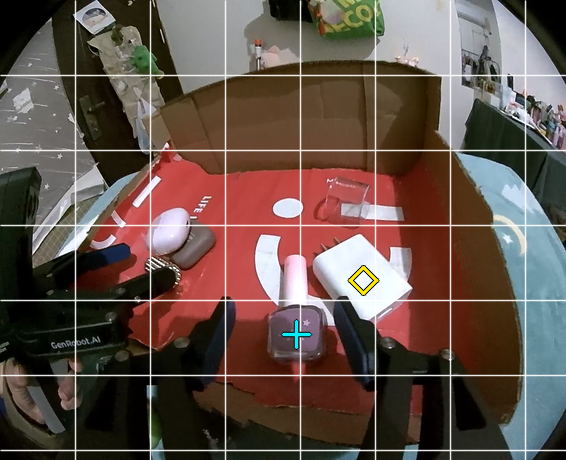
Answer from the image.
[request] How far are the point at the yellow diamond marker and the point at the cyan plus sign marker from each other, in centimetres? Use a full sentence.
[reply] Between the point at the yellow diamond marker and the point at the cyan plus sign marker, the distance is 5.3 cm.
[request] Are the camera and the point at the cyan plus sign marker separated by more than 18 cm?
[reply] nope
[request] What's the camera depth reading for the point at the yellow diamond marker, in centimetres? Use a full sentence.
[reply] The range from the camera to the point at the yellow diamond marker is 12.9 cm.
